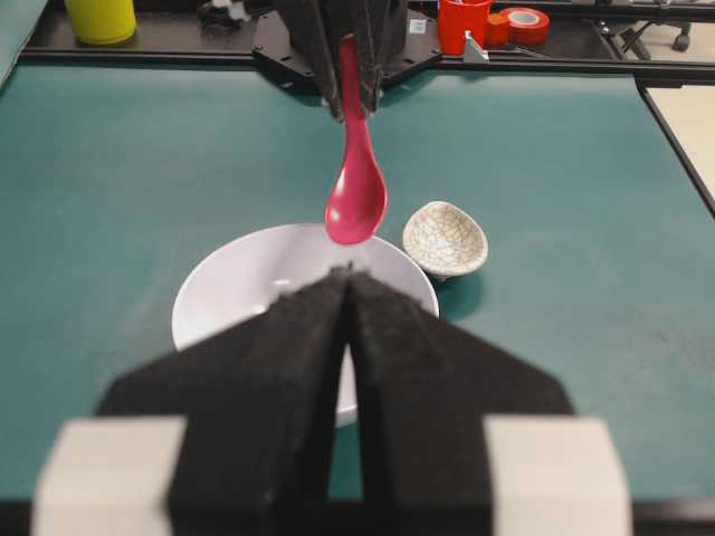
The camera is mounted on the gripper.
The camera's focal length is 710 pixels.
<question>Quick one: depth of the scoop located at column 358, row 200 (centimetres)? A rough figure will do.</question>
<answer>approximately 30 cm</answer>
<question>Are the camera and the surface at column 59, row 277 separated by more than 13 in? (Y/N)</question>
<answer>Y</answer>
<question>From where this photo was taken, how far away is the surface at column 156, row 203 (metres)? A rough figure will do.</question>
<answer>approximately 0.58 m</answer>
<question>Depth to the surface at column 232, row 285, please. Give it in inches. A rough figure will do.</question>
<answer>approximately 18 in</answer>
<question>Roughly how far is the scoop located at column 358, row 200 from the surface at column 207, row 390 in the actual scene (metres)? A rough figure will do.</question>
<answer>approximately 0.24 m</answer>
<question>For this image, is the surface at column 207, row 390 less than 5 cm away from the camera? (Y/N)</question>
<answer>N</answer>
